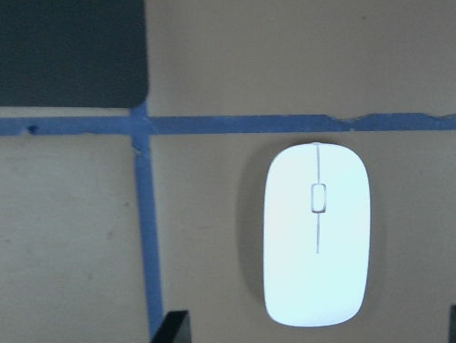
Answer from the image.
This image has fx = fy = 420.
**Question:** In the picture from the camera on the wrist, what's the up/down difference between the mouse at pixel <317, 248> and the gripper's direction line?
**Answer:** Up by 0.008 m

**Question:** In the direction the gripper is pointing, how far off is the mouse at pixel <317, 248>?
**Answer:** ~0.068 m

